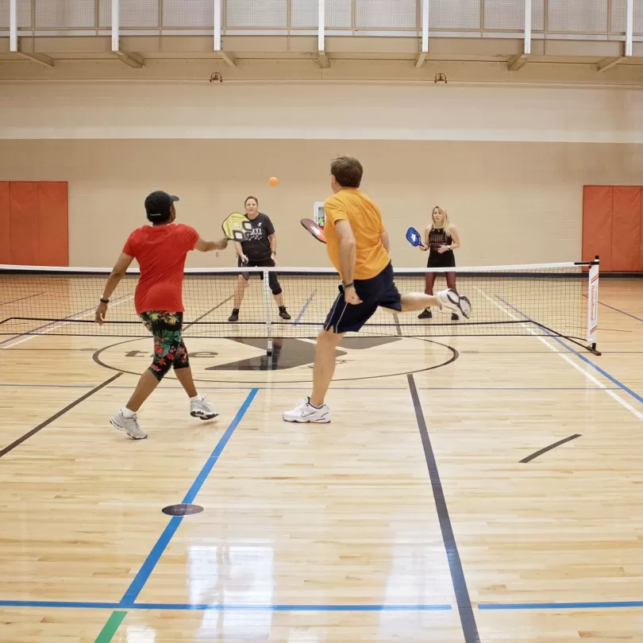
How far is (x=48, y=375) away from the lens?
800cm

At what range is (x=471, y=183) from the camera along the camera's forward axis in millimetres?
20656

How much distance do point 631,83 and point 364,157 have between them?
693 centimetres

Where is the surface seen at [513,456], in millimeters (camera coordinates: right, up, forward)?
(1264, -887, 5312)

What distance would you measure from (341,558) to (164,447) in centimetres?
219

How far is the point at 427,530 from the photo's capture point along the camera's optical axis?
13.2ft

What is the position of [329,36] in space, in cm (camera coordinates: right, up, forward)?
(19, 642, 1819)

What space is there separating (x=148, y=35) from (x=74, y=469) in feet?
50.9

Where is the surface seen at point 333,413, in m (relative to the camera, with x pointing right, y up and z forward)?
(0.10, -0.75, 6.57)

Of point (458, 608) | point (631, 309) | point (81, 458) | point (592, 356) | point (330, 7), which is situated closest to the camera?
point (458, 608)

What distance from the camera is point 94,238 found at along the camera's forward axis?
2108 cm

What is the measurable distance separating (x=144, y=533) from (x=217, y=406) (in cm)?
283

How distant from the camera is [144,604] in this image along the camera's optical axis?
321 centimetres

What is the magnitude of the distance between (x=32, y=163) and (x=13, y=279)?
3.06m

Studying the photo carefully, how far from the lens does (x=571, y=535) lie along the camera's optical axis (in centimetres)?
394

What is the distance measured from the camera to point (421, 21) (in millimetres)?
18188

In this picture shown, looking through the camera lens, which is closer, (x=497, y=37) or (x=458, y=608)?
(x=458, y=608)

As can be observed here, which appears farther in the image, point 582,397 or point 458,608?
point 582,397

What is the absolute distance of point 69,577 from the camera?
3.47 m

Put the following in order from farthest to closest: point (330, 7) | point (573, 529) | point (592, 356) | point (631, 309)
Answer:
point (330, 7), point (631, 309), point (592, 356), point (573, 529)

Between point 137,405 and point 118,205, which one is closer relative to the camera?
point 137,405

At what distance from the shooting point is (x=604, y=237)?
68.3 feet

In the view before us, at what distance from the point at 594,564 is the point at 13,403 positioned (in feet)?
16.4
